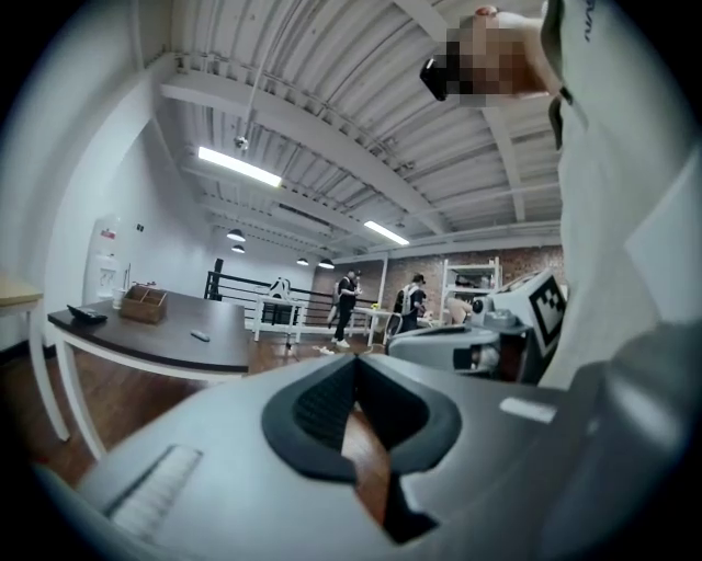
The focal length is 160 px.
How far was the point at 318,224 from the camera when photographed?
13.005ft

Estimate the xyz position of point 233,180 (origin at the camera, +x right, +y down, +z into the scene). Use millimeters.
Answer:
(-2186, -1799, 2417)

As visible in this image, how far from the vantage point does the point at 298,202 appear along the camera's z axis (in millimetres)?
3194

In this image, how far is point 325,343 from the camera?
311.0cm

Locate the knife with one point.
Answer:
(199,335)

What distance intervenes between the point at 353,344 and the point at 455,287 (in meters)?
2.266

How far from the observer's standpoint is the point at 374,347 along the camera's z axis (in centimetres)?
321.4

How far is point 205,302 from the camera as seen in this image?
108.2cm

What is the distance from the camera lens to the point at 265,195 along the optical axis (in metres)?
2.809

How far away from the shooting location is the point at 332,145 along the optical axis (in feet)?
5.330

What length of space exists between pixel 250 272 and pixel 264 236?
1.285 metres

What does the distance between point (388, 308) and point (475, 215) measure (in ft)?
10.189

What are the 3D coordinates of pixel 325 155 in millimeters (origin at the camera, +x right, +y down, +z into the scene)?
(-299, -1407, 1636)

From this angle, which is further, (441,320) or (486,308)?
(441,320)

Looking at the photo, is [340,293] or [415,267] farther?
[415,267]

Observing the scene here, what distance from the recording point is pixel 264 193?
2785 mm

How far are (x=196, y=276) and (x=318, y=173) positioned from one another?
513.0cm

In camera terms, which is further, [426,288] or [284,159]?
[426,288]
